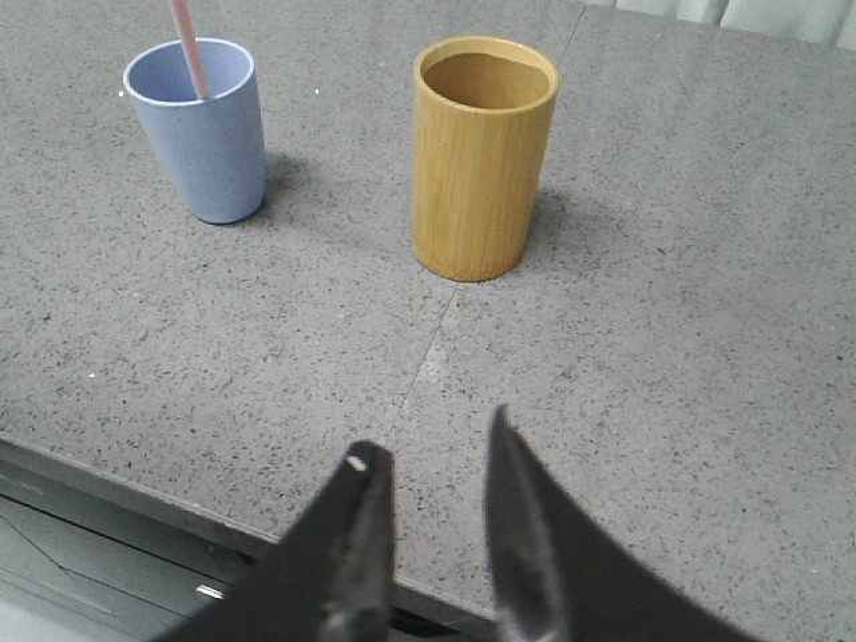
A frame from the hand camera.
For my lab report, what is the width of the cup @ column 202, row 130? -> About 7.2 cm.
